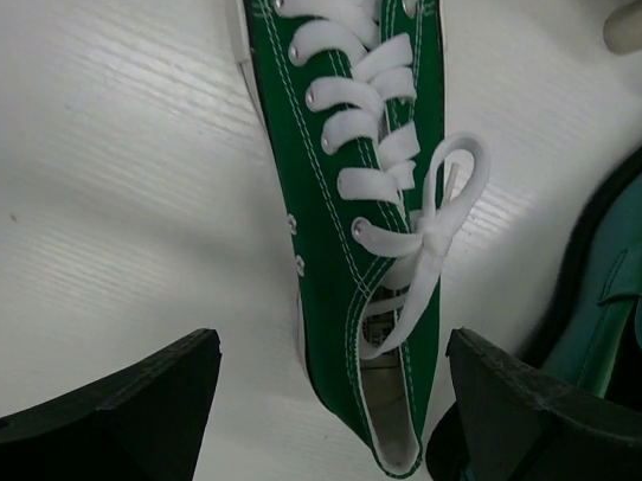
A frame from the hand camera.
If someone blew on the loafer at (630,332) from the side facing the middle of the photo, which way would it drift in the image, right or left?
right
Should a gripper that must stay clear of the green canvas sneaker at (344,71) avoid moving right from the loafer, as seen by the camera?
no
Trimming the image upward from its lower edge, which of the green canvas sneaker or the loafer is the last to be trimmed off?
the green canvas sneaker
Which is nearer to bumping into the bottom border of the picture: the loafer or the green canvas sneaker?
the loafer
